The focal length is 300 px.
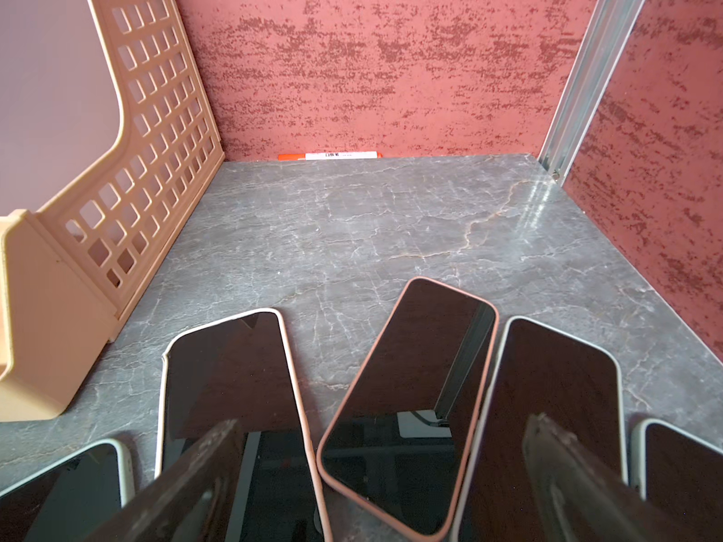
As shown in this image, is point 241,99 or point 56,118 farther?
point 241,99

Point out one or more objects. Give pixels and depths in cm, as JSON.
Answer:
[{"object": "pink-cased phone", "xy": [410, 398], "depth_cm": 18.3}]

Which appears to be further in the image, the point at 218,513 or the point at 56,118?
the point at 56,118

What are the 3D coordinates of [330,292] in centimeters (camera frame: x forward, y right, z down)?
(25.5, -2.5, 1.6)

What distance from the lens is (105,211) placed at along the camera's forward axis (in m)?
0.224

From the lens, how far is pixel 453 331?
214mm

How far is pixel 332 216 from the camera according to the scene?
32.5 centimetres

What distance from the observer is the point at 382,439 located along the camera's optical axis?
169mm

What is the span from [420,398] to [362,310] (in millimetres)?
80

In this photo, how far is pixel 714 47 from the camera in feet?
0.797

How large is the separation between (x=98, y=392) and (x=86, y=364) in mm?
18

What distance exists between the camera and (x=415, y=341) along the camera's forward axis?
21.0 cm

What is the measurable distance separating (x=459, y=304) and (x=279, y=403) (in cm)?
14.1

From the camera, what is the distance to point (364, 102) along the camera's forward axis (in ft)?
1.281

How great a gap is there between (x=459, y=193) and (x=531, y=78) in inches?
7.32

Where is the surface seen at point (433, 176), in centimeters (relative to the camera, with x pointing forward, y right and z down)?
(37.6, 9.1, -11.1)

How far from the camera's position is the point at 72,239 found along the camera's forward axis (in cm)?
19.9
